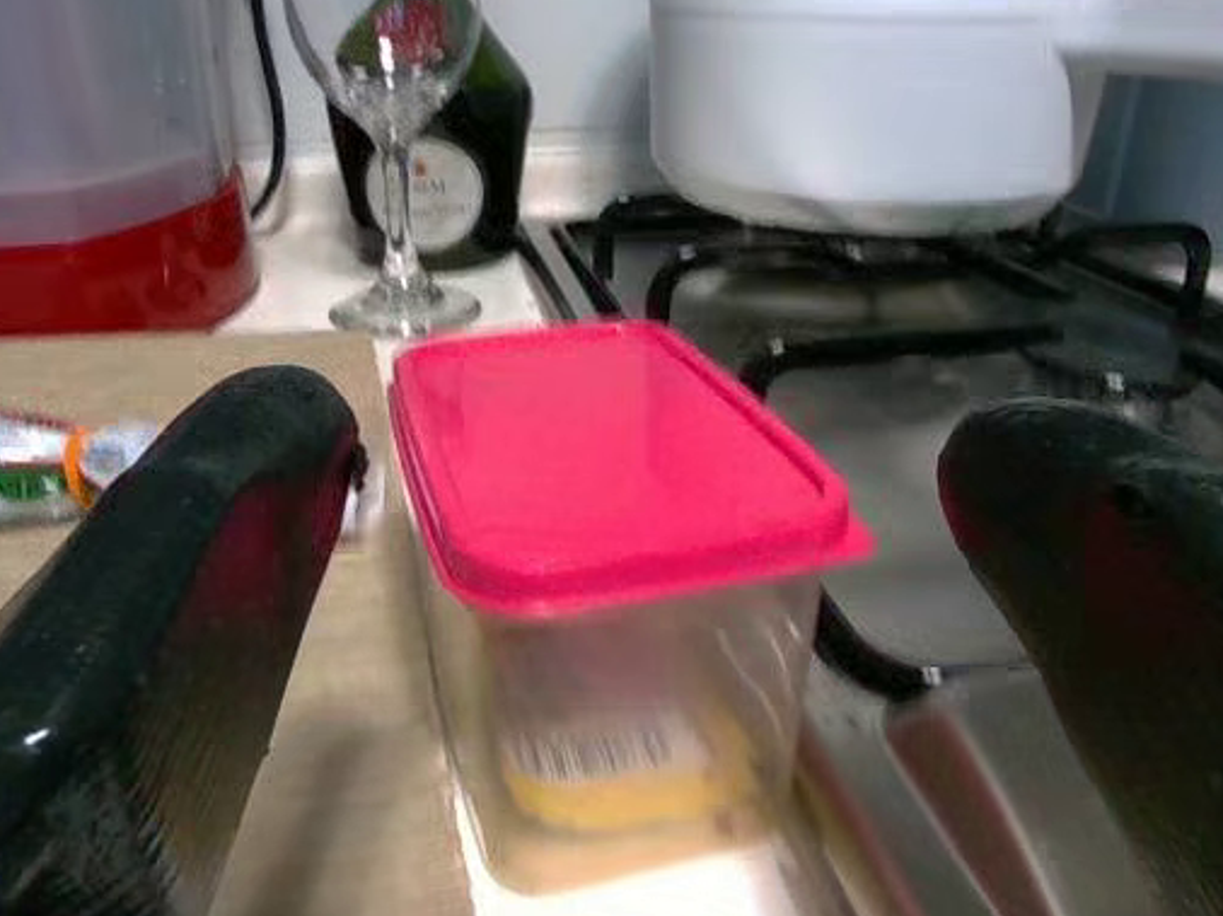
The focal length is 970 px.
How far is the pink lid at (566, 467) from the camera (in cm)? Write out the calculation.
Real span ≈ 6.2 cm
Opposite edges: (409, 492), (789, 432)
Apparent span = √((789 - 409)² + (492 - 432)²) = 385 px
Distance = focal length × real span / apparent span = 970 × 6.2 / 385 = 15.6 cm
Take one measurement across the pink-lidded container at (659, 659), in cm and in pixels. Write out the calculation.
Real span ≈ 10.2 cm
Opposite edges: (605, 323), (691, 851)
Apparent span = √((691 - 605)² + (851 - 323)²) = 535 px
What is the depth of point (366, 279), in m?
0.479
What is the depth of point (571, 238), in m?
0.495
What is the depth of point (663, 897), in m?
0.155
